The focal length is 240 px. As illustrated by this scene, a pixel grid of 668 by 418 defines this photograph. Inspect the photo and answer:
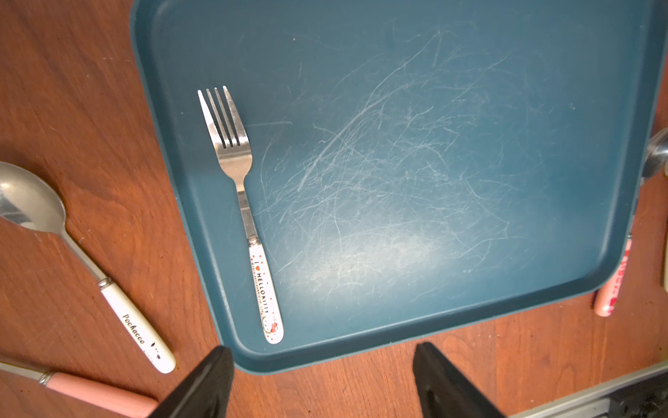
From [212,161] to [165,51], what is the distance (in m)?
0.07

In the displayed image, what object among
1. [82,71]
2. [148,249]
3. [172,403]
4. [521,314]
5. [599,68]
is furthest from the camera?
[521,314]

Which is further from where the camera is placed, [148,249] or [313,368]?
[313,368]

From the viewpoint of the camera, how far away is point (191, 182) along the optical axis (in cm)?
16.5

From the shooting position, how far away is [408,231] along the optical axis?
204 millimetres

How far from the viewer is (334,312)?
8.29 inches

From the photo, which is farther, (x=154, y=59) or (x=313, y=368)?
(x=313, y=368)

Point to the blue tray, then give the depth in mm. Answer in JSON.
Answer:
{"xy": [433, 178], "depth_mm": 197}

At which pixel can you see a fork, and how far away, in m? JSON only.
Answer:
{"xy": [247, 219], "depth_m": 0.173}

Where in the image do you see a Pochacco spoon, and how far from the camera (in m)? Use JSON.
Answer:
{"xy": [78, 253], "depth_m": 0.162}

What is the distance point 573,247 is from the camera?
241 mm

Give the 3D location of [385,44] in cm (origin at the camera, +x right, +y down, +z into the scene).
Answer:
(3.5, -10.4, 16.6)

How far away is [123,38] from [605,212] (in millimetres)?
407

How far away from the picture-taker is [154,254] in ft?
0.57

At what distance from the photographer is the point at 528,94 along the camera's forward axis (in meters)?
0.19

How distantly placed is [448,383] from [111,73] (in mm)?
222

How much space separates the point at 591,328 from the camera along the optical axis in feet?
0.93

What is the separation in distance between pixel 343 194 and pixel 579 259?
25.1 cm

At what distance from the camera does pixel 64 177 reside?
0.15 m

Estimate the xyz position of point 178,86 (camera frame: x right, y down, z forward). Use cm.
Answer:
(-9.8, -7.2, 15.0)
